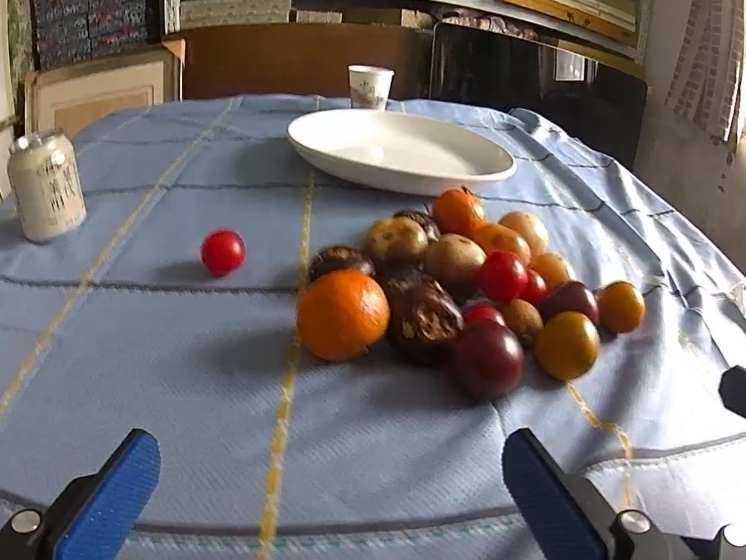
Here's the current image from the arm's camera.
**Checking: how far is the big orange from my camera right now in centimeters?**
Approximately 19.6 cm

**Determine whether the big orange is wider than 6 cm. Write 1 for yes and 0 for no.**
0

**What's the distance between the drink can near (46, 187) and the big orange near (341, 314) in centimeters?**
Approximately 27.5 cm

